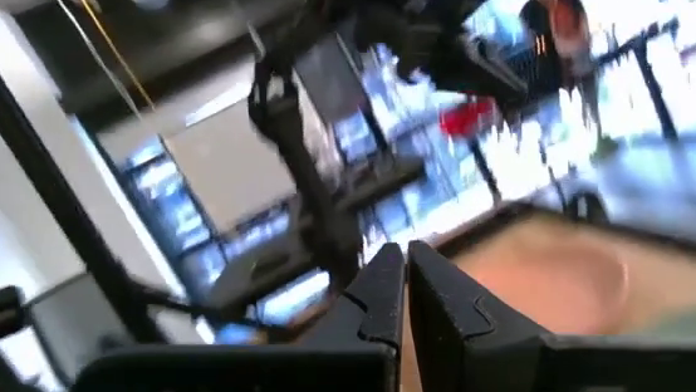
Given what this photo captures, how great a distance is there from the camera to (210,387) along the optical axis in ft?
0.12

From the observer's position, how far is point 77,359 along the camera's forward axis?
7.333 ft

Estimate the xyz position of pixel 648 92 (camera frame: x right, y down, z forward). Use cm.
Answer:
(220.1, -75.8, 284.8)

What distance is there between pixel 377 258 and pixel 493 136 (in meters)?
2.57

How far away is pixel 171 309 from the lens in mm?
727

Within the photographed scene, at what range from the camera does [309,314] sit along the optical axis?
2.783 ft

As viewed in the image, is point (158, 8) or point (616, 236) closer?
point (616, 236)

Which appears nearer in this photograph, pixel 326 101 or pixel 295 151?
pixel 295 151

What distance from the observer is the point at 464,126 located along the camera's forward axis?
103.50 inches

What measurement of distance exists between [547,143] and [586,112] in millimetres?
396

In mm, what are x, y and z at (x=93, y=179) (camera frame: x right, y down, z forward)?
(-2076, -140, 3397)

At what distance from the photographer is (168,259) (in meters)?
3.65

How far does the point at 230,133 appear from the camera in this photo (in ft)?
10.96

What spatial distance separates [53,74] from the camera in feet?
11.20

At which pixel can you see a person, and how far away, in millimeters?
(558, 25), 2455 millimeters

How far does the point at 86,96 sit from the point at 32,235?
123.0cm

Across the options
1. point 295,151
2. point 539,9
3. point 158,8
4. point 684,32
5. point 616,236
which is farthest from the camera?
point 158,8

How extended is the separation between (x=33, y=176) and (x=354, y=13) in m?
0.58
